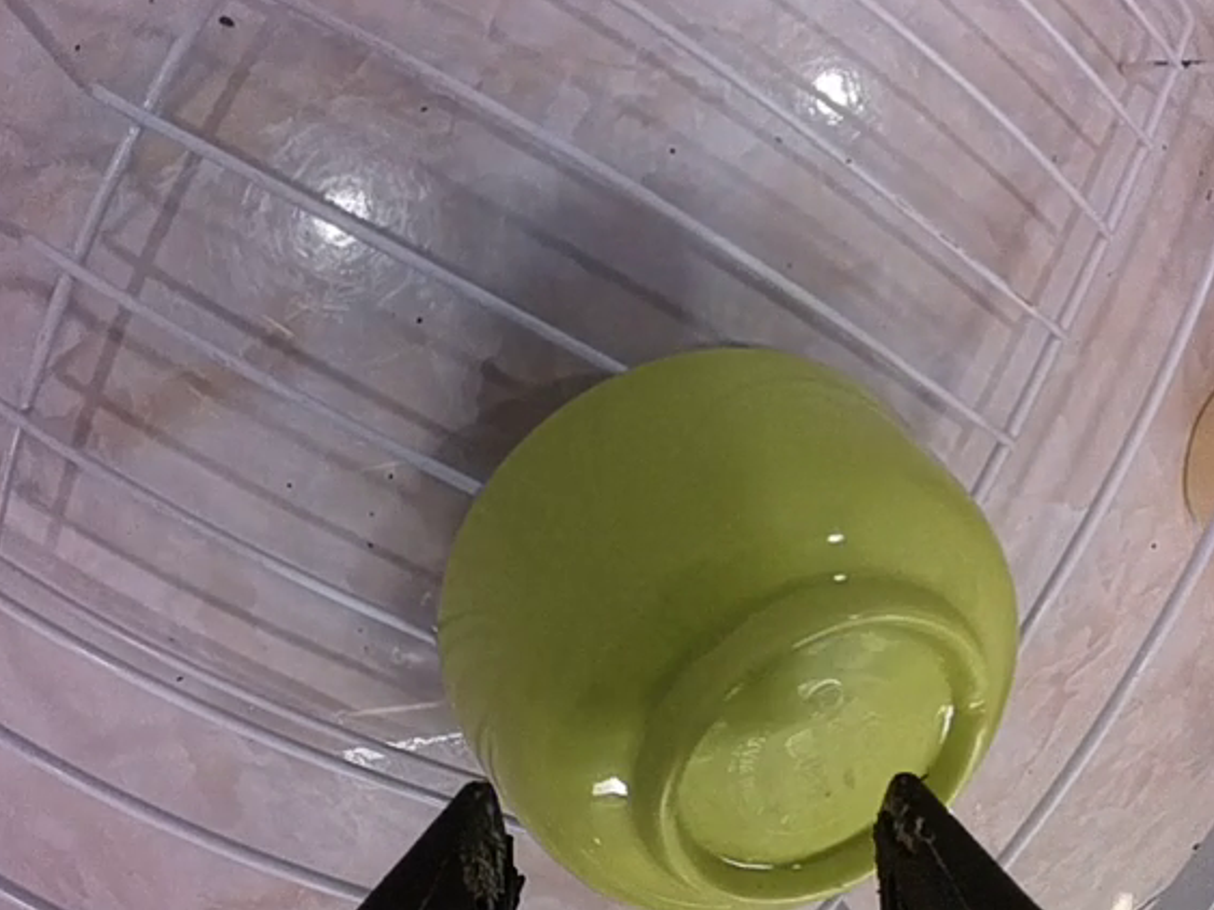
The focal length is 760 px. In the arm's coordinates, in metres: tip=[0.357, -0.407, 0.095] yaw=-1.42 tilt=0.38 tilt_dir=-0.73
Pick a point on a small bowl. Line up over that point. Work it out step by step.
Small bowl: pixel (729, 607)
Going straight down, the gripper lands at: (682, 797)
Error right in the image ~ 0.008 m
Error up in the image ~ 0.027 m
Image right, in the arm's axes = (cos(yaw), sin(yaw)) = (cos(-1.42), sin(-1.42)) = (0.150, -0.989)
Image up, in the arm's axes = (-sin(yaw), cos(yaw)) = (0.989, 0.150)
Move = error right * image right + error up * image up = 0.008 * (0.150, -0.989) + 0.027 * (0.989, 0.150) = (0.028, -0.004) m
Target = tip + move = (0.357, -0.407) + (0.028, -0.004) = (0.385, -0.411) m
Length of the move = sqrt(0.028**2 + (-0.004)**2) = 0.028 m
Lined up before moving (within 0.02 m)? 0.028 >= 0.02, so no
